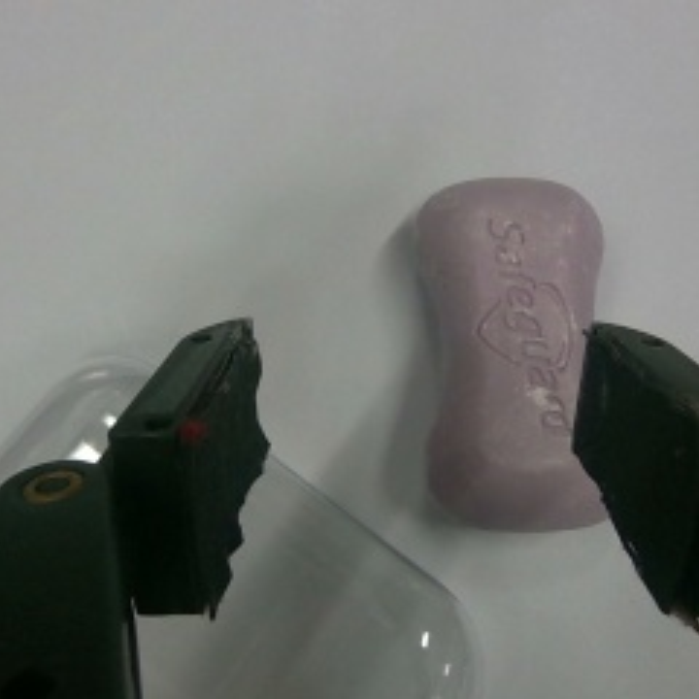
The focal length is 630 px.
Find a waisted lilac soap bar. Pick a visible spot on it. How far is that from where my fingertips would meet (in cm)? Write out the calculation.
Where the fingertips would meet: pixel (415, 391), depth ≈ 11.4 cm
Waisted lilac soap bar: pixel (508, 231), depth ≈ 16.4 cm
Ahead = object depth − fingertip depth = 16.4 − 11.4 = 5.0 cm
Right of the fingertips ≈ 2.8 cm
Down from the fingertips ≈ -3.8 cm
Distance = √(ahead² + right² + down²) = √(5.0² + 2.8² + (-3.8)²) = 6.9 cm
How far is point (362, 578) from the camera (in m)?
0.17
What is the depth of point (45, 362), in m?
0.19
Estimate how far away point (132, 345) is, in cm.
18.7
